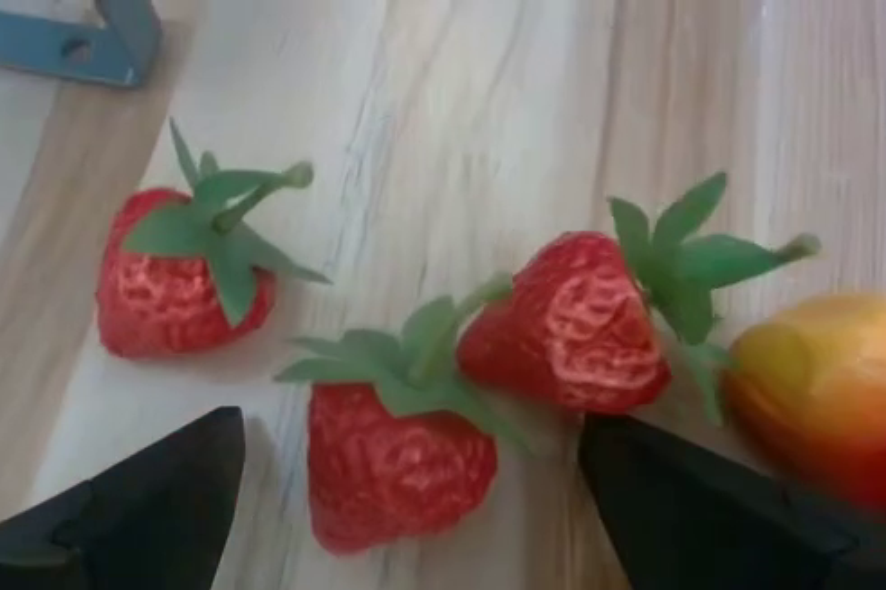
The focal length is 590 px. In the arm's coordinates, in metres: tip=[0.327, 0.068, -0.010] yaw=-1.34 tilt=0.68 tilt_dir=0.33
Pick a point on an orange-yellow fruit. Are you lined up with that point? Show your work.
Orange-yellow fruit: pixel (856, 397)
Where the gripper would land, going straight down: (425, 432)
Gap right in the picture ≈ 0.063 m
Gap up in the picture ≈ 0.001 m
Picture right, in the arm's axes = (cos(yaw), sin(yaw)) = (cos(-1.34), sin(-1.34)) = (0.229, -0.973)
Picture up, in the arm's axes = (-sin(yaw), cos(yaw)) = (0.973, 0.229)
Move = gap right × picture right + gap up × picture up = 0.063 × (0.229, -0.973) + 0.001 × (0.973, 0.229) = (0.015, -0.061) m
Goal = tip + move = (0.327, 0.068) + (0.015, -0.061) = (0.342, 0.007) m
Distance to move = √(0.015² + (-0.061)²) = 0.063 m
Lined up (within 0.02 m)? 0.063 ≥ 0.02, so no
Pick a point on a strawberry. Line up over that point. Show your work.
Strawberry: pixel (396, 460)
Where the gripper would land, going straight down: (425, 432)
Gap right in the picture ≈ -0.005 m
Gap up in the picture ≈ -0.008 m
Picture right, in the arm's axes = (cos(yaw), sin(yaw)) = (cos(-1.34), sin(-1.34)) = (0.229, -0.973)
Picture up, in the arm's axes = (-sin(yaw), cos(yaw)) = (0.973, 0.229)
Move = gap right × picture right + gap up × picture up = -0.005 × (0.229, -0.973) + (-0.008) × (0.973, 0.229) = (-0.009, 0.003) m
Goal = tip + move = (0.327, 0.068) + (-0.009, 0.003) = (0.318, 0.071) m
Distance to move = √((-0.009)² + 0.003²) = 0.009 m
Lined up to begin with (within 0.02 m)? 0.009 < 0.02, so yes
